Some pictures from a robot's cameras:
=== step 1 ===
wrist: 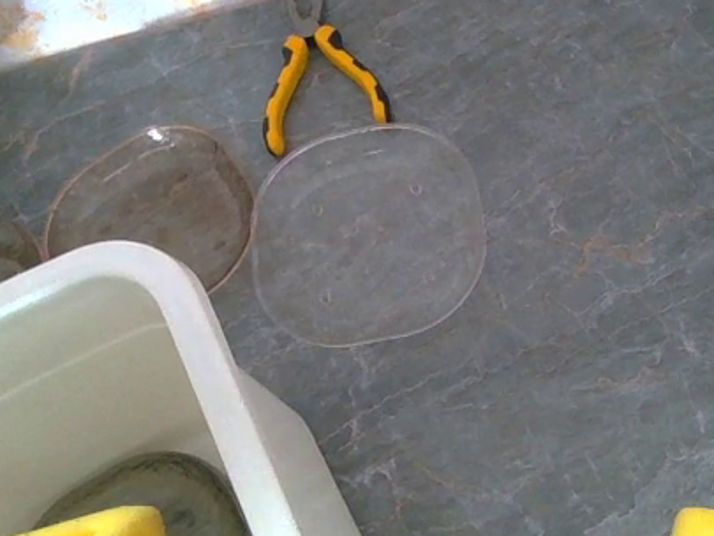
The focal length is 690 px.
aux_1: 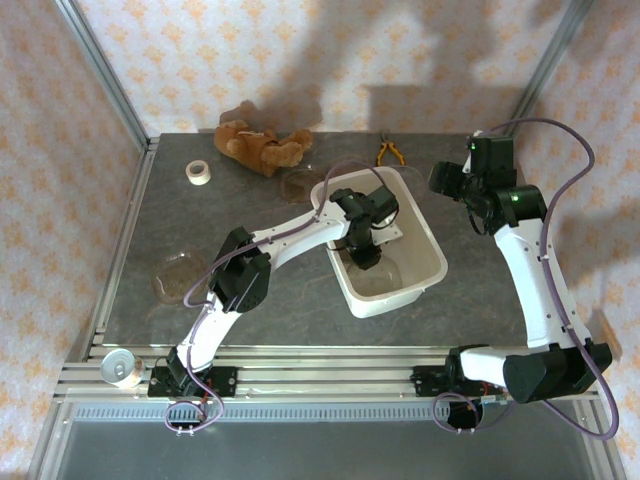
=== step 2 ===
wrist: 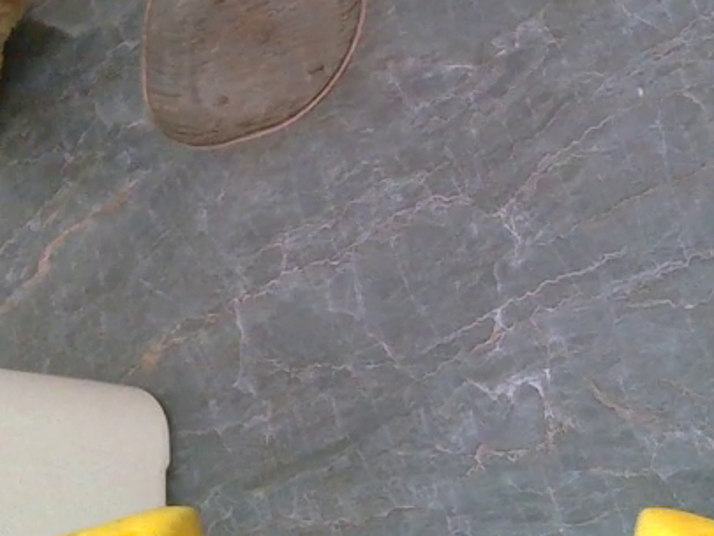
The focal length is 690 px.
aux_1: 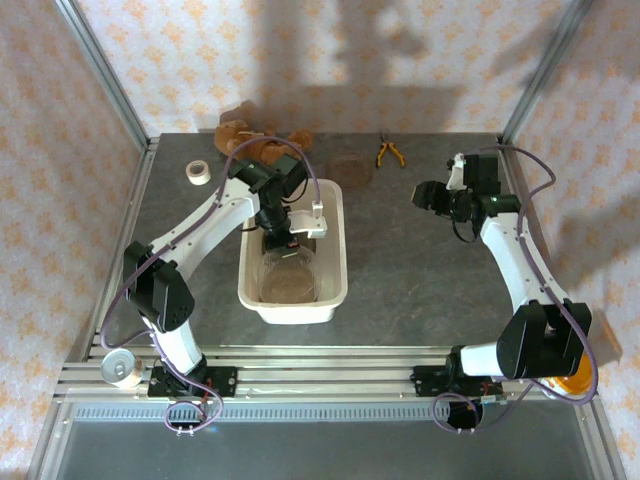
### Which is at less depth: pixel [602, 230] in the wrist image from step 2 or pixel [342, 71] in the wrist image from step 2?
pixel [602, 230] in the wrist image from step 2

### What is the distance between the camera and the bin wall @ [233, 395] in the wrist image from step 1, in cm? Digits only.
23.1

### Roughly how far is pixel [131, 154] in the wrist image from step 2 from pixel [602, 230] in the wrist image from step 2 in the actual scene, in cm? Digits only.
28.0

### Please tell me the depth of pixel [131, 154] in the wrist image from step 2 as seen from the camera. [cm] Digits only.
42.0

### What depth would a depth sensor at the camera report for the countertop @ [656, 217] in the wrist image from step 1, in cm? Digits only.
39.8

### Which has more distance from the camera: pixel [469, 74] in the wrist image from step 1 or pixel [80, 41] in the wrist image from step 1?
pixel [80, 41] in the wrist image from step 1

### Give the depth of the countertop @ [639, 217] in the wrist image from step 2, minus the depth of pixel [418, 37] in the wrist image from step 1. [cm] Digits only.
-22.9

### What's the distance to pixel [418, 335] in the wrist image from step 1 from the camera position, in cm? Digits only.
40.9

